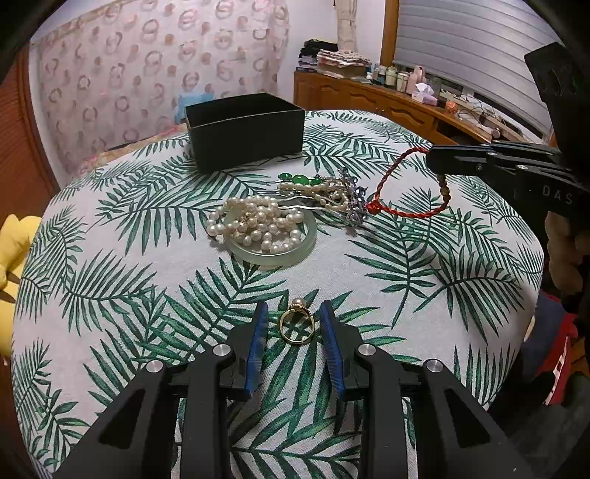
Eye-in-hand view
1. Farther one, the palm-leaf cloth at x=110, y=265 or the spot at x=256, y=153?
the spot at x=256, y=153
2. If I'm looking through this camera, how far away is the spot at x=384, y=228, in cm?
18.3 cm
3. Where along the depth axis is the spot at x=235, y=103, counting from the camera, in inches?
11.0 in
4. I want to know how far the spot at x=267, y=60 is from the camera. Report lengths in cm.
152.1 cm
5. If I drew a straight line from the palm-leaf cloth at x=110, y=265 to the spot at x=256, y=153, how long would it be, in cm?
18.8 cm
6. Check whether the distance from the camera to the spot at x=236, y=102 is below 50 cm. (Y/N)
Y
